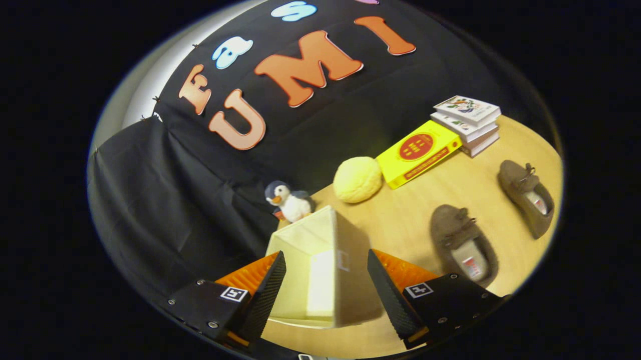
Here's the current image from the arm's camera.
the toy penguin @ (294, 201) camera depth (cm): 60.6
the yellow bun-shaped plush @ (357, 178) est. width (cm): 15.2
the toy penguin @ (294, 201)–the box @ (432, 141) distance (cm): 53.3
